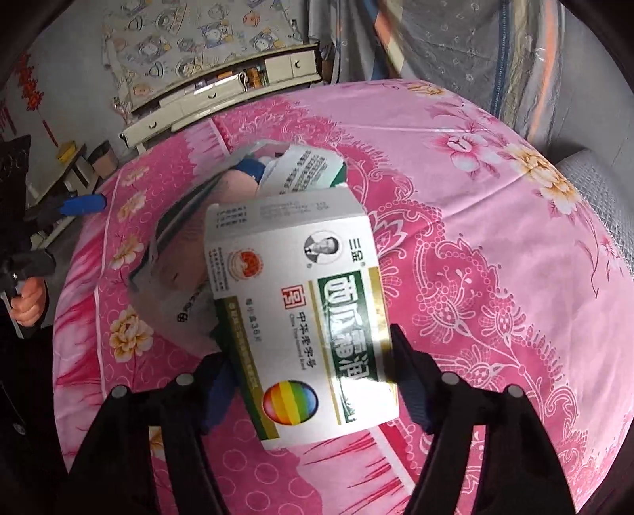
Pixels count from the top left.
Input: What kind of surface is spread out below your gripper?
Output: It is a pink cloth with a floral pattern, like a bedspread.
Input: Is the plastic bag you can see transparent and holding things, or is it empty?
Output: Transparent and holding things
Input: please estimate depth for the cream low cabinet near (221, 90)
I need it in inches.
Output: Estimated at 61.7 inches.
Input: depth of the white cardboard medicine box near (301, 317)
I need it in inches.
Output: Estimated at 3.4 inches.
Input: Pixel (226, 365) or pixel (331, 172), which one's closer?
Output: It's pixel (226, 365).
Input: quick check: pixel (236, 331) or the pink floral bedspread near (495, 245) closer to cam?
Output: Pixel (236, 331), I think.
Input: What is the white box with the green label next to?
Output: The white box is next to a clear plastic bag with items inside.
